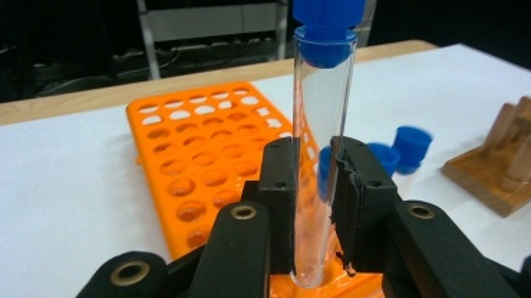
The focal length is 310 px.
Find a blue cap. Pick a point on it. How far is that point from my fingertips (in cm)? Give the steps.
Where the fingertips would meet: at (310, 174), depth ≈ 11.4 cm
Blue cap: at (414, 139), depth ≈ 14.0 cm
Forward = object depth - fingertip depth = 14.0 - 11.4 = 2.6 cm
Right of the fingertips ≈ 4.9 cm
Down from the fingertips ≈ -1.4 cm
Total distance = √(forward² + right² + down²) = √(2.6² + 4.9² + (-1.4)²) = 5.7 cm
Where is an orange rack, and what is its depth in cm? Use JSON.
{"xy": [204, 128], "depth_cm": 25.9}
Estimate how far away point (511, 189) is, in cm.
26.8
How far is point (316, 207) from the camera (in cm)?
8.5
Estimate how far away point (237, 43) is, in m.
2.283
